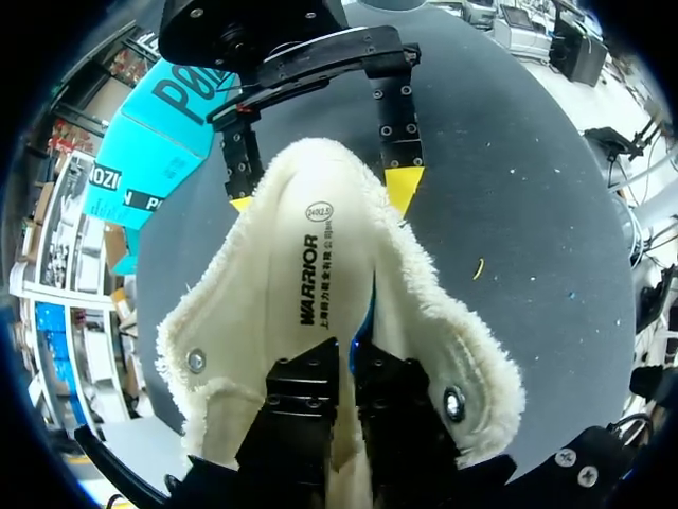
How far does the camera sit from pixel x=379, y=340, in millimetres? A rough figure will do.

It's roughly 103 millimetres from the lens.

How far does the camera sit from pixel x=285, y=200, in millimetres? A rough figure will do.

It's roughly 129 millimetres from the lens.

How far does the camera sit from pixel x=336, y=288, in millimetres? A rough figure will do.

It's roughly 116 millimetres from the lens.

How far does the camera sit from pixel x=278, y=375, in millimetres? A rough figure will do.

It's roughly 72 millimetres from the lens.

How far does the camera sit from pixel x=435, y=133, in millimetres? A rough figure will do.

It's roughly 133 millimetres from the lens.

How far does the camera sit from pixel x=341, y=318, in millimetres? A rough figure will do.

It's roughly 113 millimetres from the lens.

